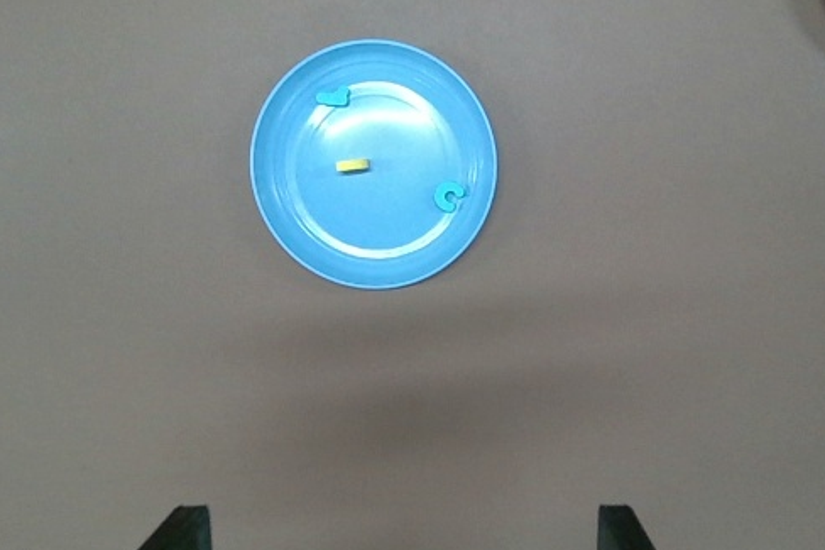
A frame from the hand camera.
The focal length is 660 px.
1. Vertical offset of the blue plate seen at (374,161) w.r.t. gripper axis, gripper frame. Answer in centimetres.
11.9 up
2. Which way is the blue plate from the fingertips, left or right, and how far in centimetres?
5.1 left
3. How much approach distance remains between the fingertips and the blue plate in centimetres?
38.8
